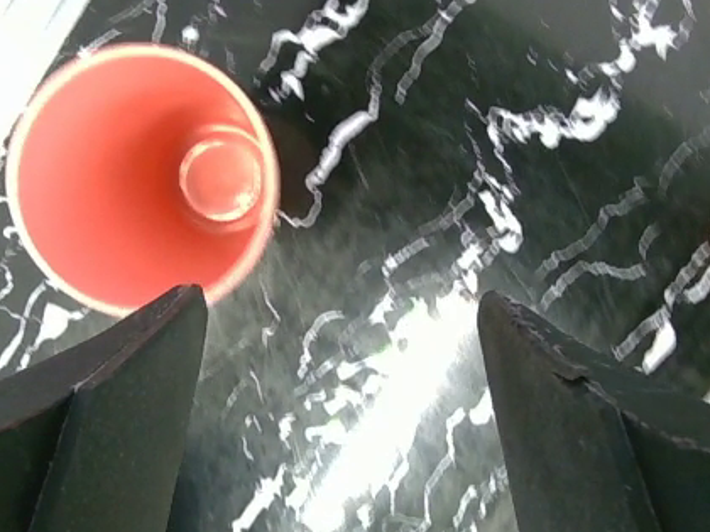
- distance from camera to the salmon-pink plastic tumbler at [142, 179]? Answer in a sentence.
- The depth is 290 mm.
- Which of point [164, 134] and point [551, 358] is at the front, depth-wise? Answer in a sentence.
- Point [551, 358] is nearer.
- Work out whether point [638, 147] or point [174, 380] is the more distant one. Answer in a sentence.
- Point [638, 147] is further.
- is the camera less than 800 mm away from point [362, 107]
Reply YES or NO.
- YES.
- Measure the salmon-pink plastic tumbler at [142, 179] to point [638, 147], straight line. Tell me briefly.
- Best guess: 244 mm.
- Is point [315, 377] more distant from the camera than 690 mm? Reply YES or NO.
- NO.
- How far do you reckon point [315, 377] is from point [174, 380]? Tell me briefly.
- approx 226 mm
- please estimate depth for point [678, 342]
Tell me briefly.
- About 347 mm.
